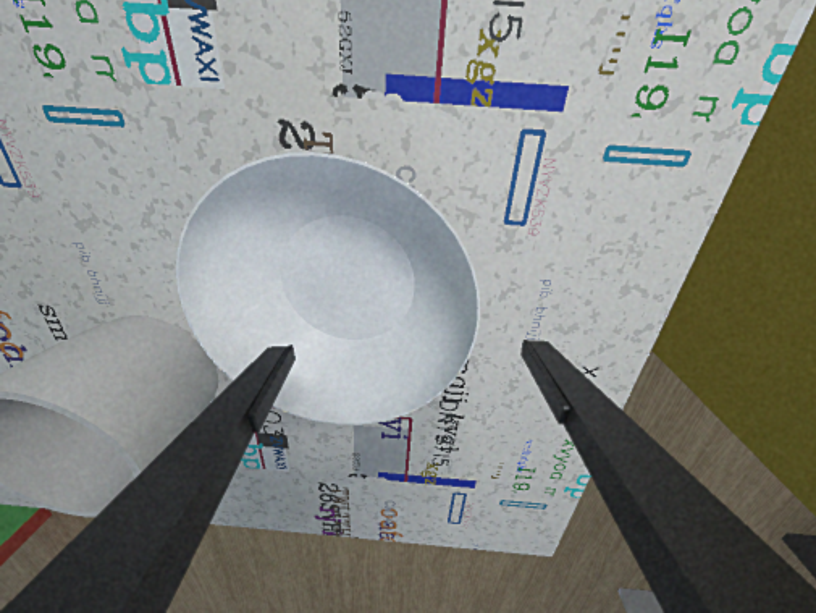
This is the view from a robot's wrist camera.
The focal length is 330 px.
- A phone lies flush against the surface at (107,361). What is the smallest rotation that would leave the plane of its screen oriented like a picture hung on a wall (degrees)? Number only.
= 2
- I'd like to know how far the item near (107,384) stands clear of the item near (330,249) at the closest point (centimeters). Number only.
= 3.9
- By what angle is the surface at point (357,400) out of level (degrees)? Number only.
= 60
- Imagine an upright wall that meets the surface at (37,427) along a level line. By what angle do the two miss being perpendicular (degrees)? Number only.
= 88
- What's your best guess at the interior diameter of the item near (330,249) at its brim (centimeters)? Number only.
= 14.0
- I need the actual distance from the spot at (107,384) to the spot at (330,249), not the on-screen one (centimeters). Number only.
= 12.7
